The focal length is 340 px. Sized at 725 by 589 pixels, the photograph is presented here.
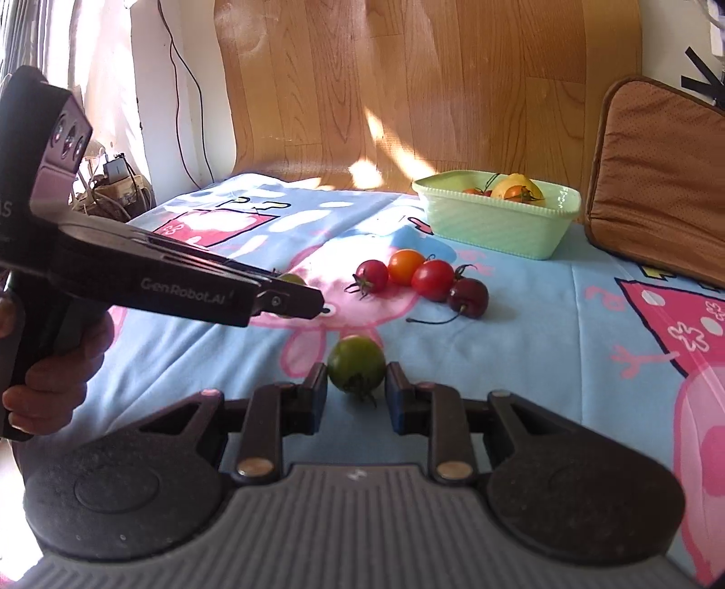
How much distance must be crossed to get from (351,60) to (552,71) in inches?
12.25

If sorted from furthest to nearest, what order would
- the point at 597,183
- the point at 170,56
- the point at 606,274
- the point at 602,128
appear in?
the point at 170,56, the point at 597,183, the point at 602,128, the point at 606,274

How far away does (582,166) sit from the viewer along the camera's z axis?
37.7 cm

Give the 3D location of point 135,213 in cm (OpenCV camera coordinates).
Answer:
(-49.3, -17.7, 63.0)

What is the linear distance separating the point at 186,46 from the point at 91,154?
1.142 feet

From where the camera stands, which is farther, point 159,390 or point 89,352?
point 159,390

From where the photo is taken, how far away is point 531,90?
0.354 meters

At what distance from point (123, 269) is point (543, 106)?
0.496m

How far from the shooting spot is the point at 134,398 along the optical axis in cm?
17.0

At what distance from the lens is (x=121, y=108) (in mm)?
578

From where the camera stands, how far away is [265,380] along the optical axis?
18.0 cm

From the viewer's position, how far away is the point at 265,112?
58.8cm

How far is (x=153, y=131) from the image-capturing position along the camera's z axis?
0.610m

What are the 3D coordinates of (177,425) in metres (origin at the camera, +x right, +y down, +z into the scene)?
(-0.045, 0.034, 0.072)

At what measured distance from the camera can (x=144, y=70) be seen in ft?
1.708

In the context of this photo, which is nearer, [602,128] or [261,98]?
[602,128]

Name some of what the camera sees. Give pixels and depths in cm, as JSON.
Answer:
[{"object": "green tomato", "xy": [357, 363], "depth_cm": 13.5}]

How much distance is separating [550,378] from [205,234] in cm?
39.5
